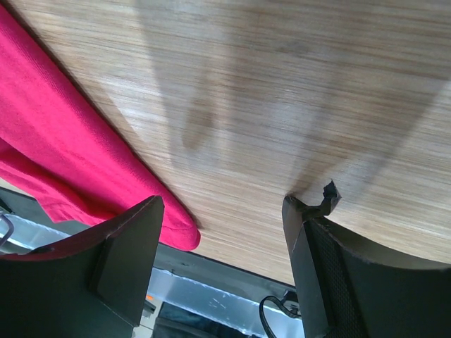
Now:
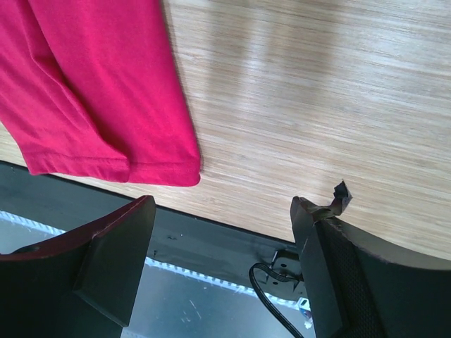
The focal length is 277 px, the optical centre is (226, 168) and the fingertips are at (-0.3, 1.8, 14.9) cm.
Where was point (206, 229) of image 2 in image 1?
[215, 266]
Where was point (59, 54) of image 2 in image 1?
[19, 147]
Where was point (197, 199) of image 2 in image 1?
[202, 248]
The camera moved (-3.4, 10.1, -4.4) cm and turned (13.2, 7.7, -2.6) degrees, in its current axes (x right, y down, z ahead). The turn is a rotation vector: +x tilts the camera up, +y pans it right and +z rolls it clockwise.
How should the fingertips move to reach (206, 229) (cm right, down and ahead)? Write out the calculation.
Same point in image 1: (215, 266)
Lens distortion: small
Without the rotation = (215, 266) rotated by (-13.2, -7.7, 2.6) degrees = (167, 347)
Parallax in y = 347 − 229 = 118 px
Pixels from centre = 347 − 168 = 179 px
Depth = (focal length × move down − pixels from centre × move ahead) / parallax = (277 × 10.1 − 179 × (-4.4)) / 118 = (2797.7 − (-787.6)) / 118 = 3585.3 / 118 = 30.4 cm
Right of the camera = (x − centre x) × depth / focal length = (206 − 226) × 30.4 / 277 = -2.2 cm
Down from the camera = (y − centre y) × depth / focal length = (229 − 168) × 30.4 / 277 = 6.7 cm
From the fingertips = (right, down, depth) − fingertips = (-2.2, 6.7, 30.4) − (-0.3, 1.8, 14.9) = (-1.9, 4.9, 15.5) cm
Between the fingers? no
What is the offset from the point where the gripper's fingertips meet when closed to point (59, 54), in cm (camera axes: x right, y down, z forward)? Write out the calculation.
Same point in image 1: (19, 147)
Lens distortion: small
Without the rotation = (19, 147) rotated by (-13.2, -7.7, 2.6) degrees = (-47, 201)
Parallax in y = 201 − 54 = 147 px
Pixels from centre = 201 − 168 = 33 px
Depth = (focal length × move down − pixels from centre × move ahead) / parallax = (277 × 10.1 − 33 × (-4.4)) / 147 = (2797.7 − (-145.2)) / 147 = 2942.9 / 147 = 20.0 cm
Right of the camera ≈ -12.2 cm
Down from the camera ≈ -8.4 cm
From the fingertips = (right, down, depth) − fingertips = (-12.2, -8.4, 20.0) − (-0.3, 1.8, 14.9) = (-11.9, -10.2, 5.1) cm
Between the fingers? no
